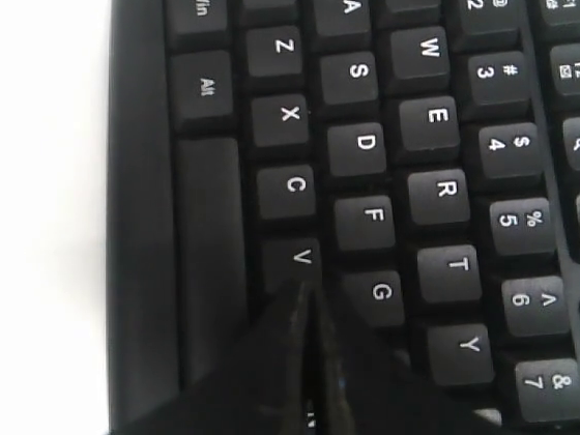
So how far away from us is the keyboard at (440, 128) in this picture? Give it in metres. About 0.128 metres
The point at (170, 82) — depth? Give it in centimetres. About 13.9 centimetres
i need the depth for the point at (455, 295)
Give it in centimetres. About 12.3 centimetres
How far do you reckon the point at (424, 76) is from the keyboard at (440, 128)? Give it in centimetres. About 1.5 centimetres
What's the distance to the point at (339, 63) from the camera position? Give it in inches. About 5.2 inches
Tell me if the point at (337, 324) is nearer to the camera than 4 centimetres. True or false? False
